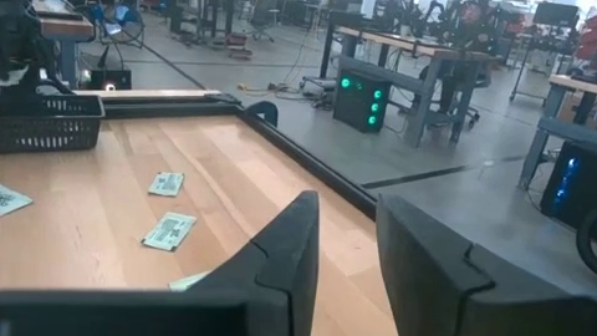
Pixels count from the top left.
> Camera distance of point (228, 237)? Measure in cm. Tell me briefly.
Point (228, 237) sits 43 cm from the camera.
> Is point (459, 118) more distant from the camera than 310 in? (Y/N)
N
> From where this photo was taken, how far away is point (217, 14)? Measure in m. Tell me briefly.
Looking through the camera, point (217, 14) is about 4.55 m away.
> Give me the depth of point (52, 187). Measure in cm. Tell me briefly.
Point (52, 187) sits 47 cm from the camera.
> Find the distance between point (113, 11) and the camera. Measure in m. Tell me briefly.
From the viewpoint of this photo, point (113, 11) is 3.87 m away.
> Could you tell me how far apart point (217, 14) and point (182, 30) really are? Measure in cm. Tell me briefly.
The real-world distance between point (217, 14) and point (182, 30) is approximately 45 cm.
